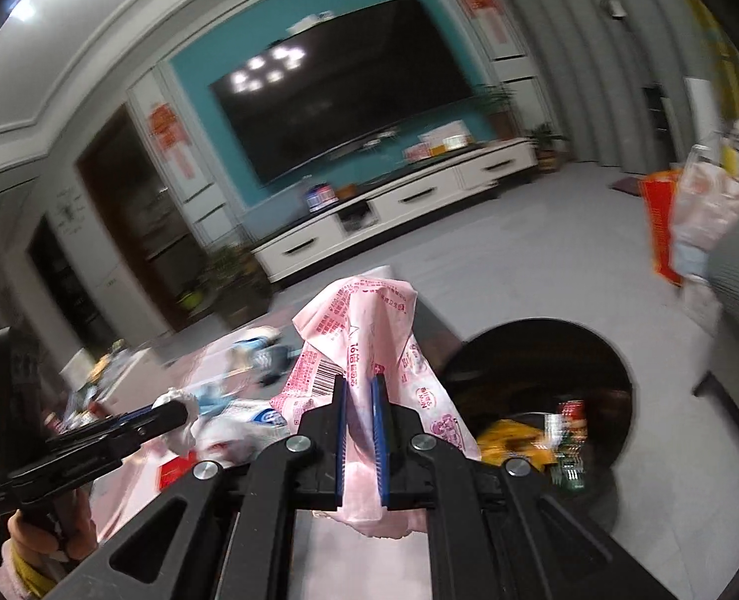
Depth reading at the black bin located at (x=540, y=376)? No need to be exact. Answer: Looks like 35 centimeters.
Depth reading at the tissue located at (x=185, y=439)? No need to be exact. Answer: Looks like 18 centimeters.
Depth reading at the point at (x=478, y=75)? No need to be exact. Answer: Looks like 170 centimeters.
